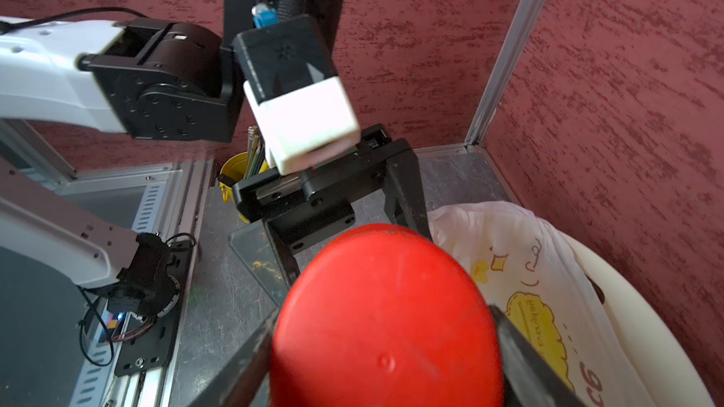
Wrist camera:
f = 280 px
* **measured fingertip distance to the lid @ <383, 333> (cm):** 2.5
